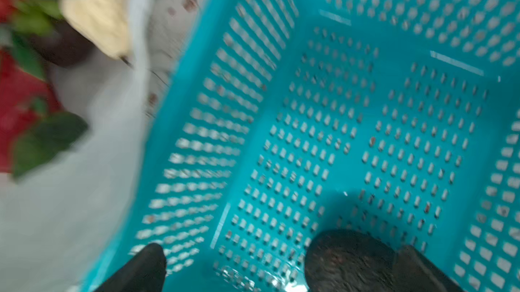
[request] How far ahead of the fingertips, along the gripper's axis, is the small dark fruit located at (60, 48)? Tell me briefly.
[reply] Roughly 8.1 inches ahead of the tips.
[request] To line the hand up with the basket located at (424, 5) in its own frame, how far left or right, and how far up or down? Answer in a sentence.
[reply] Aligning the claw with the basket located at (424, 5) in the tool frame takes 4.4 inches to the right and 3.2 inches up.
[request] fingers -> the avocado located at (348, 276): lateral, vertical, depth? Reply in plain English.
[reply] 1.9 inches to the right, 3.2 inches down and 1.9 inches forward, gripper frame.
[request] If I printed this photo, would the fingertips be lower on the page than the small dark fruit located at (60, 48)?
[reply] Yes.
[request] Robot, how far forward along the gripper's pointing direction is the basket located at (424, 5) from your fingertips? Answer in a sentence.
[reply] That'd be 5.8 inches.
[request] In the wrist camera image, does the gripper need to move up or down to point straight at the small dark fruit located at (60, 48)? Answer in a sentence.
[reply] Head up to aim at the small dark fruit located at (60, 48).
